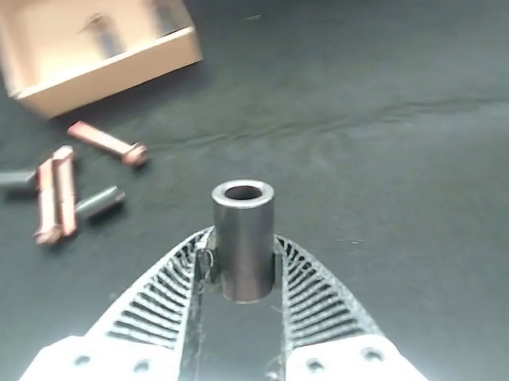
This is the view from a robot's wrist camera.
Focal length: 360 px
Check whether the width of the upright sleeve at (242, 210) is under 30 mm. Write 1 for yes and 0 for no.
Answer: 1
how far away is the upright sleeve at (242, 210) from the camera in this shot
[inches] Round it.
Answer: 5 in
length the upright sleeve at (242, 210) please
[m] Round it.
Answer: 0.04 m
